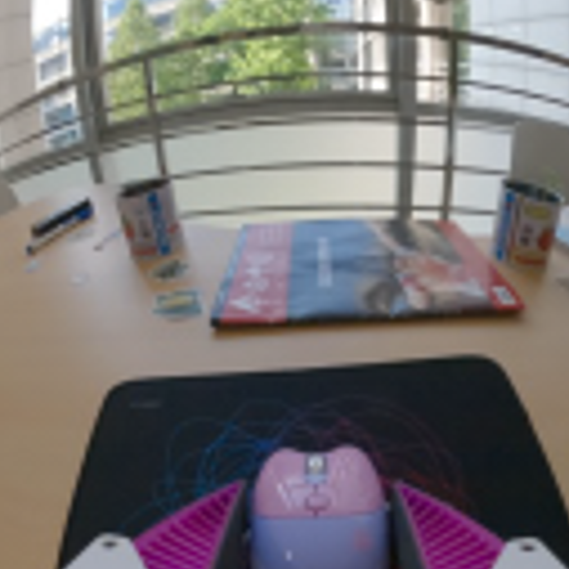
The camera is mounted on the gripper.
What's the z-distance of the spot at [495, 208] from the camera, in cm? 166.3 cm
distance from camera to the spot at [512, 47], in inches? 48.7 in
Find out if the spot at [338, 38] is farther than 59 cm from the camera yes
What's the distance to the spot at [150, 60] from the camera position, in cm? 150.3 cm
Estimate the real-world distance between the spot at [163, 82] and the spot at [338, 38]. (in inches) 31.3 in
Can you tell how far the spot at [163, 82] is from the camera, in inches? 62.4 in
